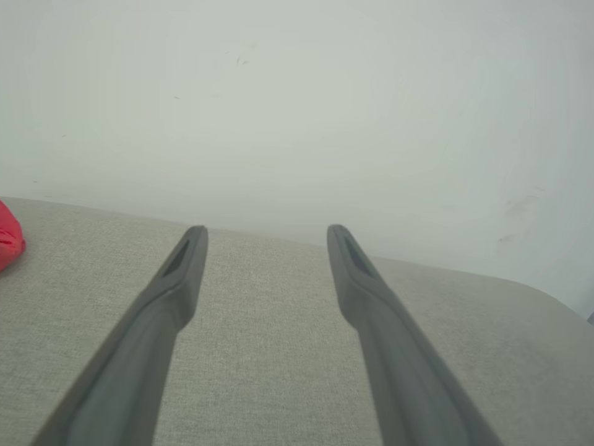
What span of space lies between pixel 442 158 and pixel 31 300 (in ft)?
2.410

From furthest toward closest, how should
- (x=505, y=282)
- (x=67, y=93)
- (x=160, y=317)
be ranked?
(x=505, y=282) → (x=67, y=93) → (x=160, y=317)

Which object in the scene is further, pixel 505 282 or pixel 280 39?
pixel 505 282

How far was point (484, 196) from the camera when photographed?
0.741m

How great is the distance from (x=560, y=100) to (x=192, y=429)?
0.889m

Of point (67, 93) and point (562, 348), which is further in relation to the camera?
point (67, 93)

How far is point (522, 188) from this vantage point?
74.7cm

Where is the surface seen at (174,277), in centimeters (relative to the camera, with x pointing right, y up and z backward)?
(-3.3, -1.5, -7.9)

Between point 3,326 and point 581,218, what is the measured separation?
1167 millimetres

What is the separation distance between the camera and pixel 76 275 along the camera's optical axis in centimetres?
29.5

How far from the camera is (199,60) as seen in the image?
0.518 meters

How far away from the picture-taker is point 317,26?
0.525 meters

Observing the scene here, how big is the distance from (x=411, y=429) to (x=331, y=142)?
60.7 cm

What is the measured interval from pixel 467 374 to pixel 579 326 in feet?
1.176

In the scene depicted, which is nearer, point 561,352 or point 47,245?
point 47,245

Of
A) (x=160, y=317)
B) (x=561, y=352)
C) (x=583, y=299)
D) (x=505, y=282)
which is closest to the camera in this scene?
(x=160, y=317)

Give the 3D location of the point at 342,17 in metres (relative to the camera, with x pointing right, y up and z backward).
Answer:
(0.081, 0.366, -0.524)

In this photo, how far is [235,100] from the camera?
558 mm

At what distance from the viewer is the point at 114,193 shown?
60.2 cm

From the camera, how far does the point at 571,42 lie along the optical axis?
60.5cm

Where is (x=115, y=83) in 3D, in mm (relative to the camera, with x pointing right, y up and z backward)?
(-329, 252, -513)

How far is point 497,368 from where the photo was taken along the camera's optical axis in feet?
1.162

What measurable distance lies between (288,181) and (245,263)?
0.955ft
